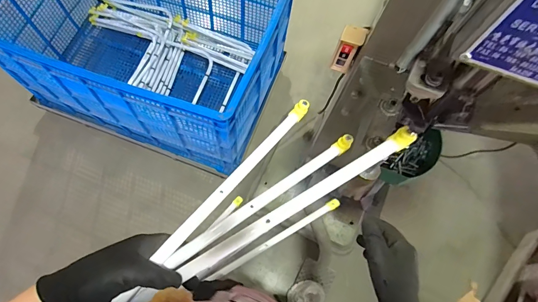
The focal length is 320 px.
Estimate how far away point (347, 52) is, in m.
0.695
